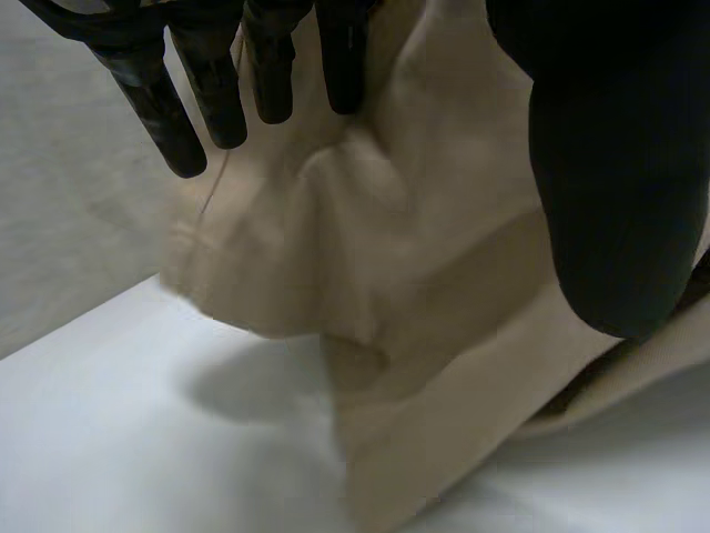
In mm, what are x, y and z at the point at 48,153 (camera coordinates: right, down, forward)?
(-382, -145, 535)

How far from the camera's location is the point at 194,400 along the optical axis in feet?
0.921

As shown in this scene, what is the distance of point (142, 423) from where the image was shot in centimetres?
27.4

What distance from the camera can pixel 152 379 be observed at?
0.325 m

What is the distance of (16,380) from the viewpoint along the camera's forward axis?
42.8 cm

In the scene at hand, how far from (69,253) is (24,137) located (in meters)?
0.147

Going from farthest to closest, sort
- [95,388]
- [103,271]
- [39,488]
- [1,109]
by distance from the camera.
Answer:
[103,271] → [1,109] → [95,388] → [39,488]

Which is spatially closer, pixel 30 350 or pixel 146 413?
pixel 146 413

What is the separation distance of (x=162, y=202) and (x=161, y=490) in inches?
19.94

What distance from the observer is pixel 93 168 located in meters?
0.570

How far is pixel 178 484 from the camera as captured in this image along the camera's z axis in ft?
0.705

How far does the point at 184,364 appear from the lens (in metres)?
0.329

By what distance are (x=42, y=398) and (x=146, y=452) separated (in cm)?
18.7

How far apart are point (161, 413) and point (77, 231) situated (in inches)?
15.62

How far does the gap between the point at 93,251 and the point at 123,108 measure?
200 mm

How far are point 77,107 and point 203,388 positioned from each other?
467 mm

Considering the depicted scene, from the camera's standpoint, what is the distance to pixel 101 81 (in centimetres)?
57.0

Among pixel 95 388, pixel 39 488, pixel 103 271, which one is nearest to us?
pixel 39 488

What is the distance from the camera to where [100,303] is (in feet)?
1.919

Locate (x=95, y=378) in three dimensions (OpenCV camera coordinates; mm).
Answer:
(-219, 91, 363)

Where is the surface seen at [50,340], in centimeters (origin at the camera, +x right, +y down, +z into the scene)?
(-36.2, 8.3, 51.1)

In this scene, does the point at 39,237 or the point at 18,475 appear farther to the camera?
the point at 39,237

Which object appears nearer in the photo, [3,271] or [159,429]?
[159,429]
